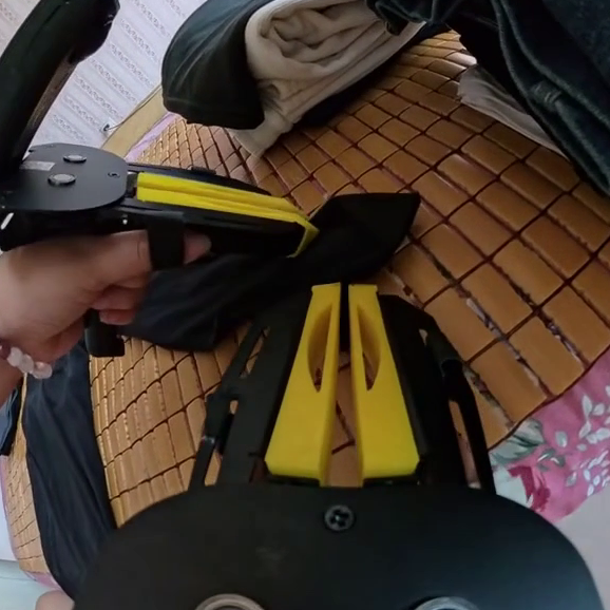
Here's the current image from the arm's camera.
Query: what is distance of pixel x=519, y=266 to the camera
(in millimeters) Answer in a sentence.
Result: The z-distance from the camera to pixel x=519, y=266 is 147 mm.
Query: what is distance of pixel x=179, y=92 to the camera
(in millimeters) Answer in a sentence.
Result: The z-distance from the camera to pixel x=179, y=92 is 265 mm.
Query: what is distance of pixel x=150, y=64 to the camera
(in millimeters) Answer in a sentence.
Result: The z-distance from the camera to pixel x=150, y=64 is 1164 mm.
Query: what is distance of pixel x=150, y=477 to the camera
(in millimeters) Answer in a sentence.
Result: The z-distance from the camera to pixel x=150, y=477 is 247 mm.
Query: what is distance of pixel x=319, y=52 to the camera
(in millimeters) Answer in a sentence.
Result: The z-distance from the camera to pixel x=319, y=52 is 212 mm.
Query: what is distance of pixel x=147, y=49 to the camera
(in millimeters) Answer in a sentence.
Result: The z-distance from the camera to pixel x=147, y=49 is 1088 mm.
